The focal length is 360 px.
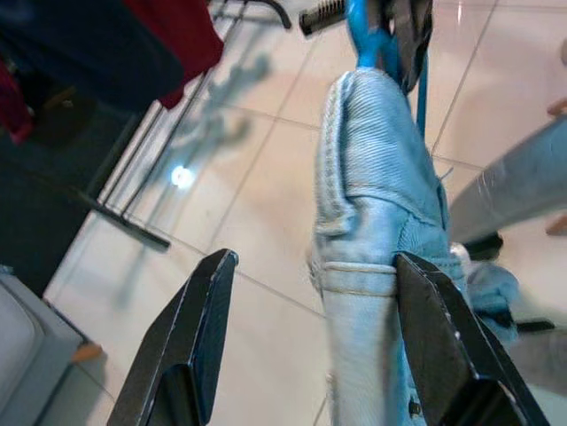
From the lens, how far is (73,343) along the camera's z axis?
97.6 cm

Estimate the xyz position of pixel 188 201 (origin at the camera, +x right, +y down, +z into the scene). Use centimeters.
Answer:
(-30.8, -3.2, 113.0)

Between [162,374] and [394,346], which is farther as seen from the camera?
[394,346]

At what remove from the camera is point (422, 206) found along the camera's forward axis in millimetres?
134

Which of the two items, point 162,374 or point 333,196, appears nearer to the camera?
point 162,374

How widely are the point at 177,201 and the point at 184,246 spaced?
0.507ft

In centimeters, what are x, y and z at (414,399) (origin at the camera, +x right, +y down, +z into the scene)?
(4.1, 6.0, 11.4)

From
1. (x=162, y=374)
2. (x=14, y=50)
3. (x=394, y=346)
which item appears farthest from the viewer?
(x=14, y=50)

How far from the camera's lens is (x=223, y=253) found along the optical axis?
102 mm

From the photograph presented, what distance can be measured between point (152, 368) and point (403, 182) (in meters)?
0.10

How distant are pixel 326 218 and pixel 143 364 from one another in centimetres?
7.3

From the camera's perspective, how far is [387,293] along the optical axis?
0.11m

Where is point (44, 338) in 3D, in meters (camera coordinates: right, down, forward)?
(-0.631, 0.330, 0.932)

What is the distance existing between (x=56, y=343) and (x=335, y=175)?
3.619 ft

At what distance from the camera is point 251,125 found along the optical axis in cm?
117.2

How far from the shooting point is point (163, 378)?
0.07 m

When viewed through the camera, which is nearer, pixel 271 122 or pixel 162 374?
pixel 162 374

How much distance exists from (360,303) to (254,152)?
1053mm

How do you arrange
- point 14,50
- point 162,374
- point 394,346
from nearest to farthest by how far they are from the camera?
point 162,374, point 394,346, point 14,50

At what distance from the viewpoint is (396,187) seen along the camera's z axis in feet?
0.40

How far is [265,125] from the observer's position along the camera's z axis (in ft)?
3.79

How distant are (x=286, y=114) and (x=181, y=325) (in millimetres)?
1123

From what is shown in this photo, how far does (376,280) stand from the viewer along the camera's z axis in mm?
107
